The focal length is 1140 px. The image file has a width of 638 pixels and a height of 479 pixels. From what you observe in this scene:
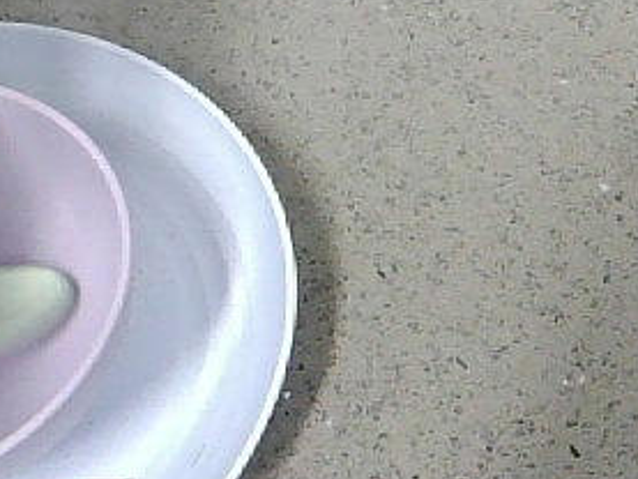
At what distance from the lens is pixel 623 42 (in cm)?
42.8

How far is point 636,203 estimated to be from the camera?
38.3 cm

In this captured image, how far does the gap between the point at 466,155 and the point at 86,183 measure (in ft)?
0.43

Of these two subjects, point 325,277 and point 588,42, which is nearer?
point 325,277

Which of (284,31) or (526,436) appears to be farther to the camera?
(284,31)

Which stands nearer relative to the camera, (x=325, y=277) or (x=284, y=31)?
(x=325, y=277)

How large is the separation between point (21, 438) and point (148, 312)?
7.9 centimetres

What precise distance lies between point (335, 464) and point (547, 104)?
0.16m

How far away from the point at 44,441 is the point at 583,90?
0.23 meters

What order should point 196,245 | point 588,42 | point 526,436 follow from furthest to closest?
point 588,42 > point 196,245 > point 526,436

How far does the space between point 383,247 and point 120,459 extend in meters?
0.11

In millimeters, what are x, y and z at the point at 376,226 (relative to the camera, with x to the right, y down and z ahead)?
(20, -4, 386)

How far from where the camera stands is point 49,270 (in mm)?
366

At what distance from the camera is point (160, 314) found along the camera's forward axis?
36.5 cm

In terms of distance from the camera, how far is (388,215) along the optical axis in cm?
38.8

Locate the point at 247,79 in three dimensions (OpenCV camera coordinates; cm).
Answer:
(-2.6, -5.9, 43.0)

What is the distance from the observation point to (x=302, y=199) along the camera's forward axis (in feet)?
1.30

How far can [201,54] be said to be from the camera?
438mm

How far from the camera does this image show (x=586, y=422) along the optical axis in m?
0.34

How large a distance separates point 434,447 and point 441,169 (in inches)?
4.21

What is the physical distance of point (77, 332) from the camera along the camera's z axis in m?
0.36

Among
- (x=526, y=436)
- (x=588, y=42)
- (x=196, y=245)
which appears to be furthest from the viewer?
(x=588, y=42)

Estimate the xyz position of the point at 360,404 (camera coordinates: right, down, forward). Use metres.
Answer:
(0.013, 0.051, 0.348)
